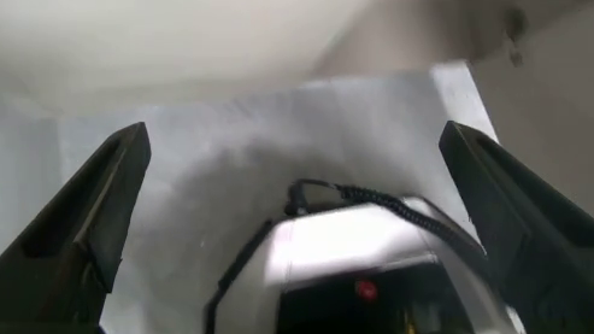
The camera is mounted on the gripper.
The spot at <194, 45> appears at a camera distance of 40.3 centimeters.
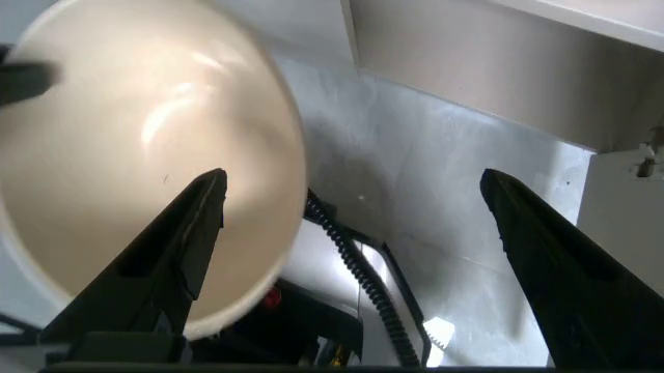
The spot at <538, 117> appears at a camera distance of 53.3 centimeters.
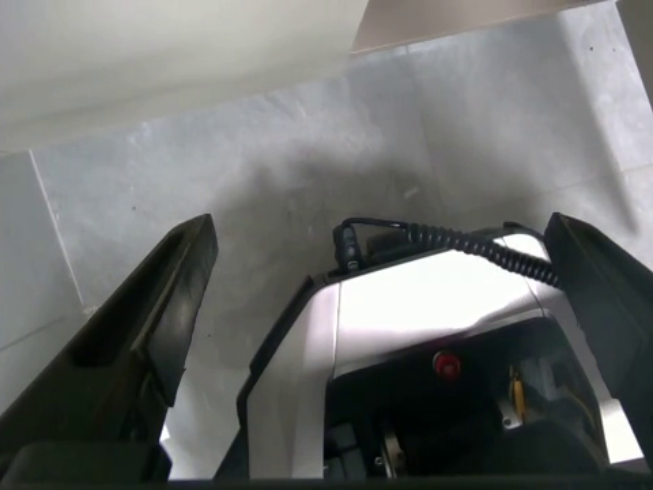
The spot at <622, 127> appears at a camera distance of 70.3 centimeters.
